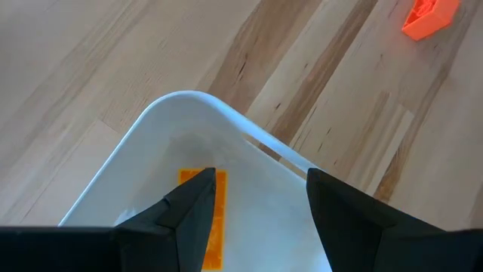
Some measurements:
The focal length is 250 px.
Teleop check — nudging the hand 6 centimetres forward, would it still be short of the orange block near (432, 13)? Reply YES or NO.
YES
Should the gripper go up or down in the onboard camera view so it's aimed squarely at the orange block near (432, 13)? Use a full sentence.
In my own camera frame, to point at the orange block near (432, 13) I have to go up.
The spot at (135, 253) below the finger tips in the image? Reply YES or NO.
YES.
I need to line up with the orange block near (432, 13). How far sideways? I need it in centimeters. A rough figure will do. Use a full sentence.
The left/right displacement of the orange block near (432, 13) relative to the tool tip is 15 centimetres right.
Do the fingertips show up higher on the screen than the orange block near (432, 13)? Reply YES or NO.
NO.
